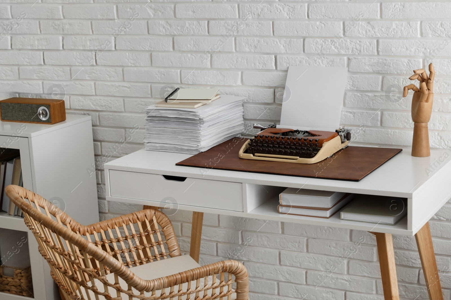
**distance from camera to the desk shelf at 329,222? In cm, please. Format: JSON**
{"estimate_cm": 194.1}

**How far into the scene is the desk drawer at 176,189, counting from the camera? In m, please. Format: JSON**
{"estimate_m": 2.112}

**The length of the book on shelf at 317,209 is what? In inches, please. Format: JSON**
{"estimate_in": 8.0}

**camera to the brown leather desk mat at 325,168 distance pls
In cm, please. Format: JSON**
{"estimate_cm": 202.1}

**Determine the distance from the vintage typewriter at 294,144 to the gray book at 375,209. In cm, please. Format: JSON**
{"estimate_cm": 31.0}

